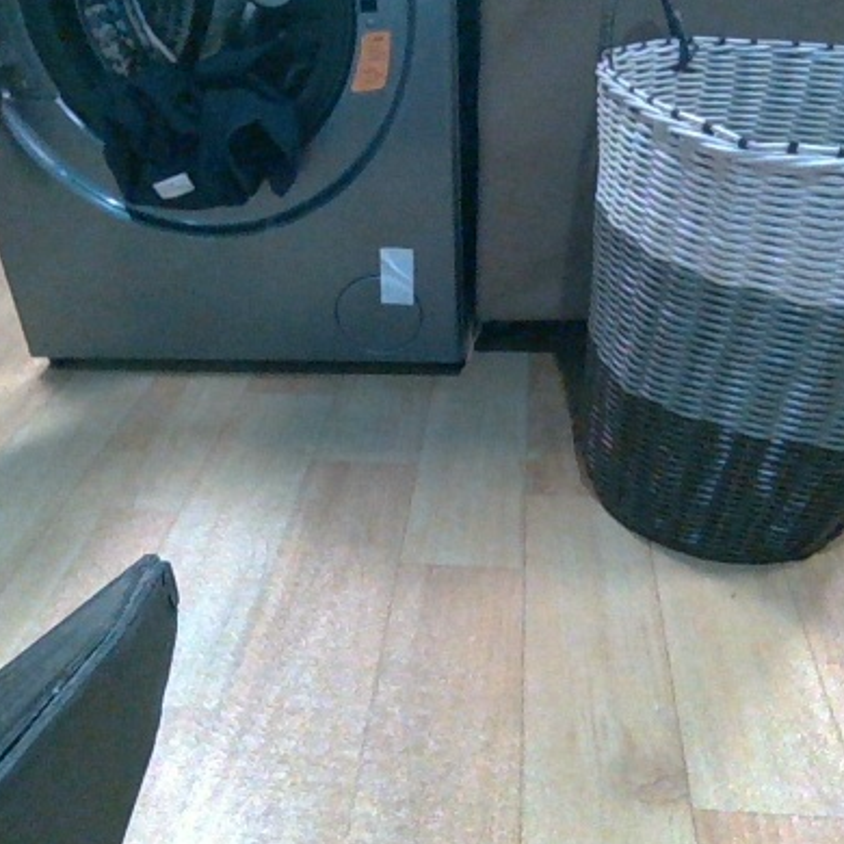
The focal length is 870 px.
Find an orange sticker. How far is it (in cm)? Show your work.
Location: (377, 46)
Edges: (369, 92), (379, 32)
Apparent size = sqrt((379 - 369)^2 + (92 - 32)^2) = 61 px
Real size ≈ 6.4 cm
Depth = focal length * real size / apparent size = 870 * 6.4 / 61 = 91.3 cm
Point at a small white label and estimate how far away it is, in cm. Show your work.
Location: (397, 258)
Edges: (397, 249), (397, 304)
Apparent size = 304 - 249 = 55 px
Real size ≈ 7.3 cm
Depth = focal length * real size / apparent size = 870 * 7.3 / 55 = 115.5 cm
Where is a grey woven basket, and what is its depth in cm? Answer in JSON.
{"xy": [829, 219], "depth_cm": 65.8}
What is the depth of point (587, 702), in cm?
73.3
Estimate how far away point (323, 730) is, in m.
0.713
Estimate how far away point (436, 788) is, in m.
0.662
